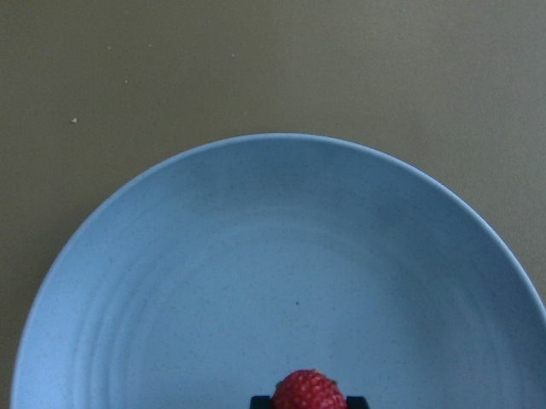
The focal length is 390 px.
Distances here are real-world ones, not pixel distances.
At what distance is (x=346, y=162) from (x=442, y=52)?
0.085 m

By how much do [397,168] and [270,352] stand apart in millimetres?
102

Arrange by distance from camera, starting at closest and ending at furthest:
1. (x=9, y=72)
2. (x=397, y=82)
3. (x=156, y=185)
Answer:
(x=156, y=185) → (x=397, y=82) → (x=9, y=72)

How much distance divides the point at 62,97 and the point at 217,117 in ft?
0.291

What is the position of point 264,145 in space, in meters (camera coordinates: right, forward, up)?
(-0.004, 0.174, 0.026)

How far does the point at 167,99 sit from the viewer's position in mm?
212

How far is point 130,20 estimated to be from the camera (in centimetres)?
22.1

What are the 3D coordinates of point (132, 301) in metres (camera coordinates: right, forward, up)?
(-0.068, 0.190, -0.047)

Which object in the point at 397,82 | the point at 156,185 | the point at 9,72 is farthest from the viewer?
the point at 9,72

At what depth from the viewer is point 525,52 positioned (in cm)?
19.7

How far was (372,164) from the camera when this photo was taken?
0.557ft

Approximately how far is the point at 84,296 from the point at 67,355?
0.090ft

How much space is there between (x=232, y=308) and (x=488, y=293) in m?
0.113

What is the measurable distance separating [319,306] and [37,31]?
21.9cm

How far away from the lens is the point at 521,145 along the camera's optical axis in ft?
0.624

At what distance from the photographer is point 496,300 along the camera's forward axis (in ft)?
0.540

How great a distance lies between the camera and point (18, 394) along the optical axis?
167mm

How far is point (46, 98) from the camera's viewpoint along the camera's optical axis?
0.717ft

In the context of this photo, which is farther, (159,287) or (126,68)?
(126,68)

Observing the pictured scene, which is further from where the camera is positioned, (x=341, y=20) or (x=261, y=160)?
(x=341, y=20)

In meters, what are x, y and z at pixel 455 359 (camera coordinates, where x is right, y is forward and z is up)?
(0.079, 0.173, -0.069)

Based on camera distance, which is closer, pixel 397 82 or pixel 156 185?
pixel 156 185

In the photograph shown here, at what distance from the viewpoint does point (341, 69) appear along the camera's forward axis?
0.672 feet
